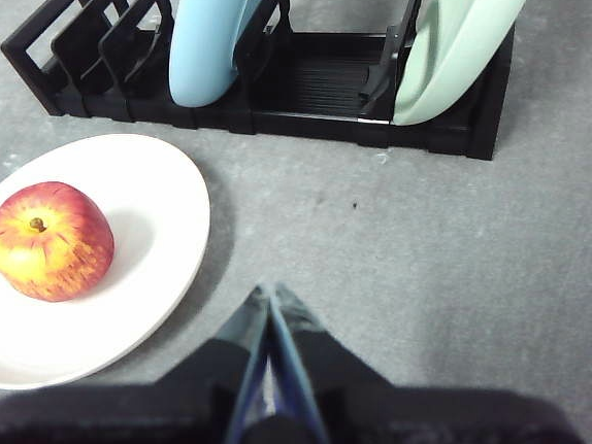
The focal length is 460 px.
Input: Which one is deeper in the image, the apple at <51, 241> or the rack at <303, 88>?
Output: the rack
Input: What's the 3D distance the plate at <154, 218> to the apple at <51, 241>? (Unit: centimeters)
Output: 9 cm
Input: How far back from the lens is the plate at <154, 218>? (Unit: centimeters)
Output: 35 cm
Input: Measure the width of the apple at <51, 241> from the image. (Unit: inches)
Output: 3 in
